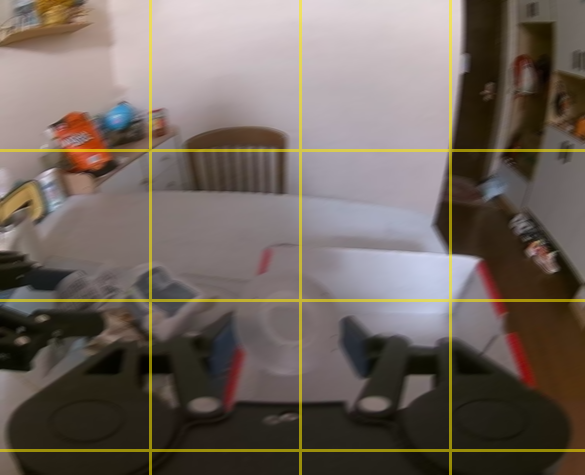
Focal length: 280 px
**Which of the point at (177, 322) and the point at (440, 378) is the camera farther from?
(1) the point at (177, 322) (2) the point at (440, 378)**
1

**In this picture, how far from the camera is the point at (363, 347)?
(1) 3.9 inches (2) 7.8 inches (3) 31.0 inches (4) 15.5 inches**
1

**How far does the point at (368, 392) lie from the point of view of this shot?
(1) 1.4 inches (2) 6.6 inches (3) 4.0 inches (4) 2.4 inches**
4

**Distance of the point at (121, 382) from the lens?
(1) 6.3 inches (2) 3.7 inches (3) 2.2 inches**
3

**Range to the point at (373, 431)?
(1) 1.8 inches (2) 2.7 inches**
1

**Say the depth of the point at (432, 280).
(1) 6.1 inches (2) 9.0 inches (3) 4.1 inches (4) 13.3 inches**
4

